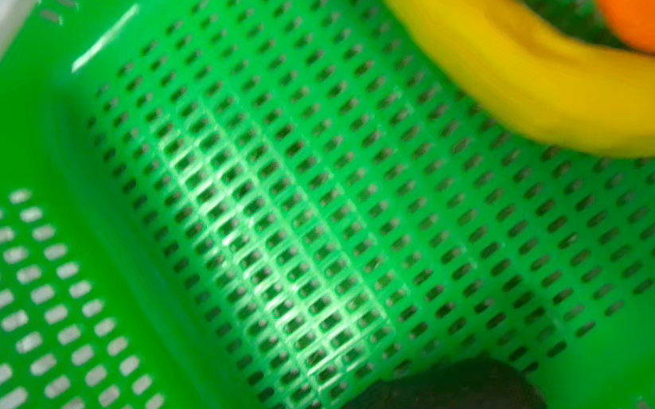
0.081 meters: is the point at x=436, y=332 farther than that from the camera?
yes
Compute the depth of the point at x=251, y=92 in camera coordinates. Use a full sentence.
The photo places the point at x=251, y=92 at a depth of 0.192 meters.
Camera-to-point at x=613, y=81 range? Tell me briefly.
The point at x=613, y=81 is at a depth of 0.141 meters.
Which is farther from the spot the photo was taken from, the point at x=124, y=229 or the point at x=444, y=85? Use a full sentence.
Of the point at x=124, y=229 and the point at x=444, y=85, the one sitting further away is the point at x=124, y=229.
